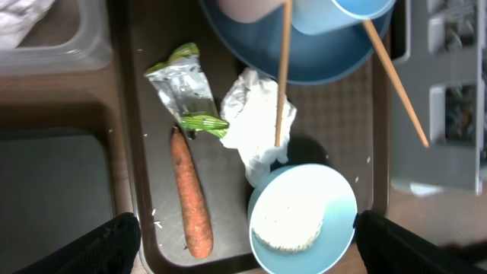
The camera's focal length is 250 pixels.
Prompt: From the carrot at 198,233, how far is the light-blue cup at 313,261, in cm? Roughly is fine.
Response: Estimated: 13 cm.

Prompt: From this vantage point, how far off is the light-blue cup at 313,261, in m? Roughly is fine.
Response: It's roughly 0.27 m from the lens.

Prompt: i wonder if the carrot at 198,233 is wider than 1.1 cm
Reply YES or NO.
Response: YES

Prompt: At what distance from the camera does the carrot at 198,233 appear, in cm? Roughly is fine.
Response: That's 24 cm.

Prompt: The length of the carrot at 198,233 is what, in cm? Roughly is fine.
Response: Approximately 13 cm.

